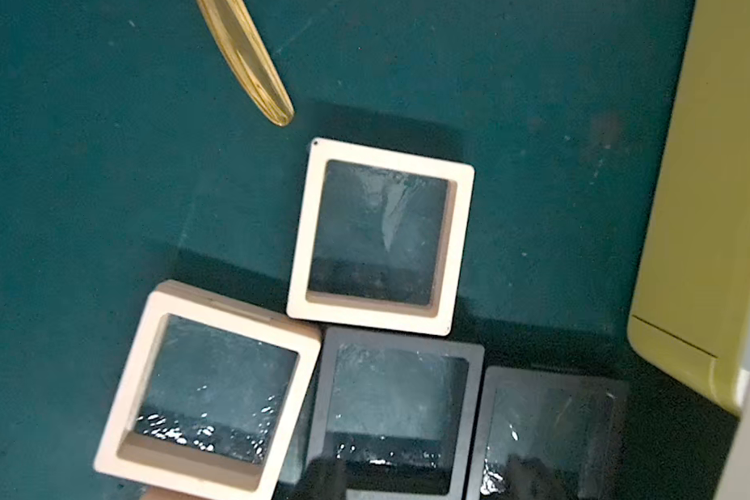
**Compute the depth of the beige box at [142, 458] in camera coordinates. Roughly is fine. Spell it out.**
Twenty-two centimetres.

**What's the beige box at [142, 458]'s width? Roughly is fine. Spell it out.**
Seven centimetres.

